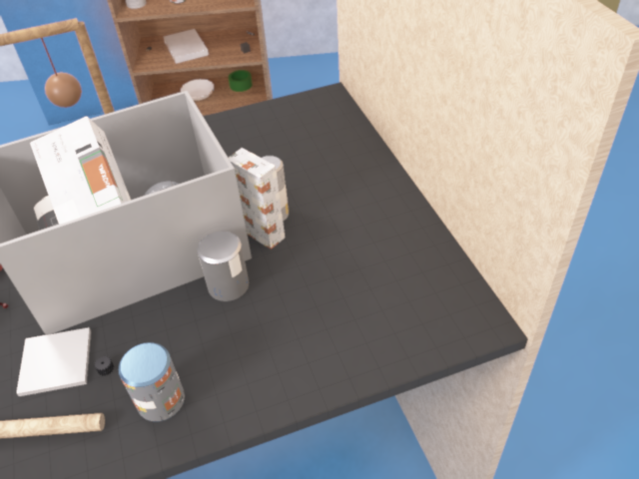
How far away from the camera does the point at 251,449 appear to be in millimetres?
1876

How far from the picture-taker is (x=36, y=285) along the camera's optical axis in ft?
3.301

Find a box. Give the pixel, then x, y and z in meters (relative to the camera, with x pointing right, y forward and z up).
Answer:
(79, 171), at (-0.392, 1.029, 0.112)

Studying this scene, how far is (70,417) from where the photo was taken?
0.948 metres

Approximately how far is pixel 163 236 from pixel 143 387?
27.2 cm

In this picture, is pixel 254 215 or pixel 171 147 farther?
pixel 171 147

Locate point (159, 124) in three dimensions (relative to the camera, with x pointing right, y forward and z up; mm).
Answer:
(-307, 1207, 221)

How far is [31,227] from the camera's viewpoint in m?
1.231

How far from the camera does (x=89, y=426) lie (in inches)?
37.05

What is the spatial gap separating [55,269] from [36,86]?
7.396 ft

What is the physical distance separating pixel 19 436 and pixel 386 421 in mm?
1197

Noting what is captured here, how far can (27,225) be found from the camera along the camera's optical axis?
1.224m

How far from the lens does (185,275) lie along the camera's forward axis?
1.139 meters

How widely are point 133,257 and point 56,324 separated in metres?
0.181

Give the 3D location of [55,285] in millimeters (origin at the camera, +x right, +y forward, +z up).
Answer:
(-428, 1023, -75)

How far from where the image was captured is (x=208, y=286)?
1.107 meters

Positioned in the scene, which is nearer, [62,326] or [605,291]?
[62,326]

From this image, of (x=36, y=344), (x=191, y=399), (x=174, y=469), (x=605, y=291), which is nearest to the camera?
(x=174, y=469)

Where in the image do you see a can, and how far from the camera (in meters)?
[152, 381], 0.888 meters
